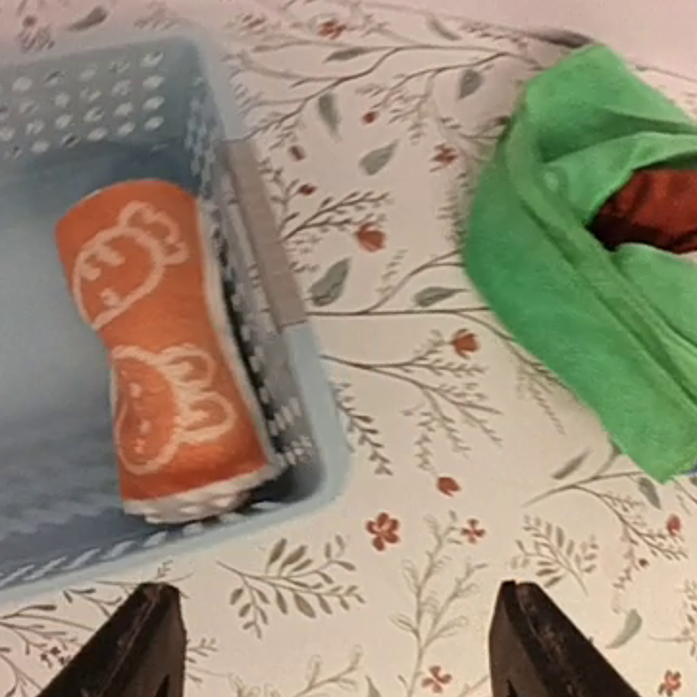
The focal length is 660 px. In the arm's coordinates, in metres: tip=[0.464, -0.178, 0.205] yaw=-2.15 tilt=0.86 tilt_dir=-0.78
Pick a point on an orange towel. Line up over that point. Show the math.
Orange towel: pixel (135, 253)
Where the gripper would land: (243, 566)
Gap right in the image ≈ -0.052 m
Gap up in the image ≈ 0.119 m
Image right, in the arm's axes = (cos(yaw), sin(yaw)) = (cos(-2.15), sin(-2.15)) = (-0.547, -0.837)
Image up, in the arm's axes = (-sin(yaw), cos(yaw)) = (0.837, -0.547)
Move = gap right × image right + gap up × image up = -0.052 × (-0.547, -0.837) + 0.119 × (0.837, -0.547) = (0.128, -0.022) m
Goal = tip + move = (0.464, -0.178) + (0.128, -0.022) = (0.592, -0.200) m
Distance to move = √(0.128² + (-0.022)²) = 0.130 m
Already lined up (within 0.02 m)? 0.130 ≥ 0.02, so no
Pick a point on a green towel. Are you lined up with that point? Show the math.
Green towel: pixel (653, 339)
Where the gripper would land: (243, 566)
Gap right in the image ≈ 0.175 m
Gap up in the image ≈ 0.093 m
Image right, in the arm's axes = (cos(yaw), sin(yaw)) = (cos(-2.15), sin(-2.15)) = (-0.547, -0.837)
Image up, in the arm's axes = (-sin(yaw), cos(yaw)) = (0.837, -0.547)
Move = gap right × image right + gap up × image up = 0.175 × (-0.547, -0.837) + 0.093 × (0.837, -0.547) = (-0.018, -0.197) m
Goal = tip + move = (0.464, -0.178) + (-0.018, -0.197) = (0.446, -0.375) m
Distance to move = √((-0.018)² + (-0.197)²) = 0.198 m
Lined up (within 0.02 m)? 0.198 ≥ 0.02, so no
